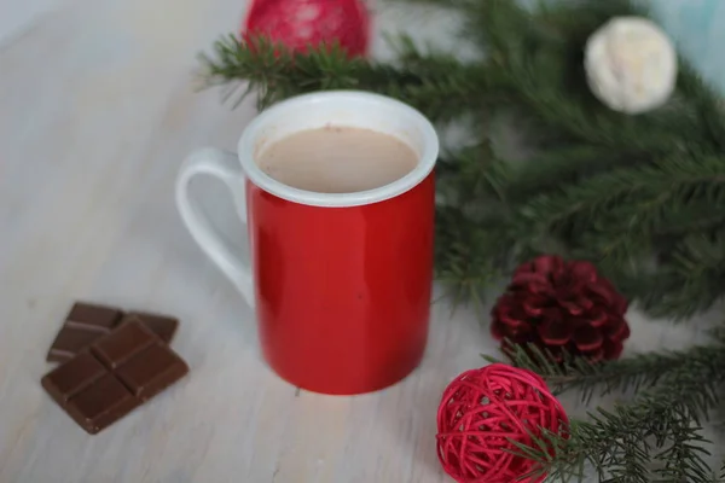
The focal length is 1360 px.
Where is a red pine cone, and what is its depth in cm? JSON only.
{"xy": [562, 310], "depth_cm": 57.8}
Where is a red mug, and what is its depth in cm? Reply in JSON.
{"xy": [329, 248], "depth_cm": 53.8}
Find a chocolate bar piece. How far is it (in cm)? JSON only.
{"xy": [114, 376], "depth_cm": 58.6}
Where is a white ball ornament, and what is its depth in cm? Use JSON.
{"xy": [631, 65], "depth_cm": 60.1}
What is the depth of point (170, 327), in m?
0.614
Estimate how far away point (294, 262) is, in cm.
54.7
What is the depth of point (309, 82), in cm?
61.6
